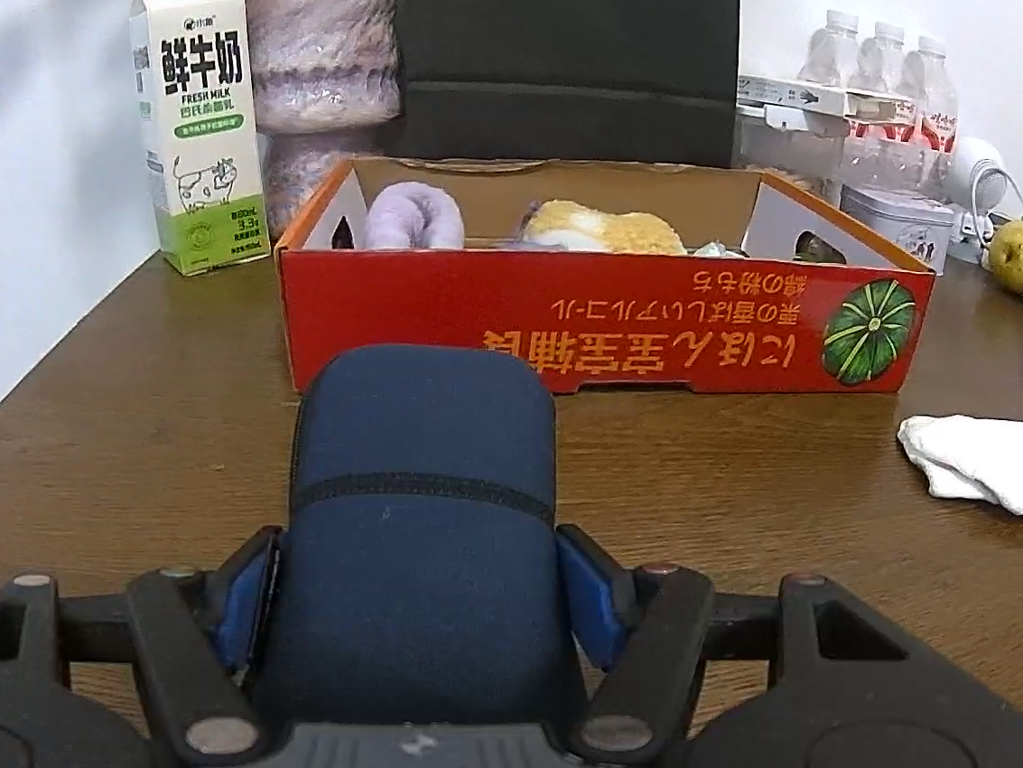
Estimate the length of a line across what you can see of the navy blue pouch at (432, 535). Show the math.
Real span ≈ 5.5 cm
Endpoints: (287, 534), (553, 536)
Apparent span = √((553 − 287)² + (536 − 534)²) = 266 px
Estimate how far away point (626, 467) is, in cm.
26.0
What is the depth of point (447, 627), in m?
0.116
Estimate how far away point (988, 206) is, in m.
0.508
